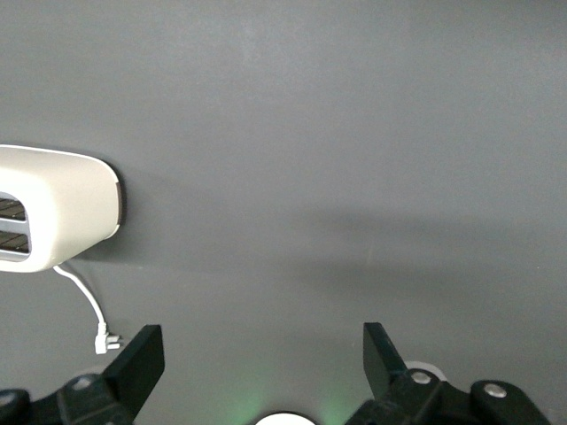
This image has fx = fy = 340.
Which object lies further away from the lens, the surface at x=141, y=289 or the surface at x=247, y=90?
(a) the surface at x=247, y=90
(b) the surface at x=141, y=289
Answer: (b)
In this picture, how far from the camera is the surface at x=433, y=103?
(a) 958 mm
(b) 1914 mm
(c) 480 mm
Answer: (c)
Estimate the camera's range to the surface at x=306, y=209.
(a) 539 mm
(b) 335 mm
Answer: (a)
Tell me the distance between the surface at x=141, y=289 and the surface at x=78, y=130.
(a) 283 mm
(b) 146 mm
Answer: (a)
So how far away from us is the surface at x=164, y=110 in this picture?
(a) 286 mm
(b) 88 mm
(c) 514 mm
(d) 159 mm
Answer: (c)
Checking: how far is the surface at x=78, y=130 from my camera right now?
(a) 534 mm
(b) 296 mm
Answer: (a)
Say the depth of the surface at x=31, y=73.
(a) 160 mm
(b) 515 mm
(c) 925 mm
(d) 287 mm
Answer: (b)
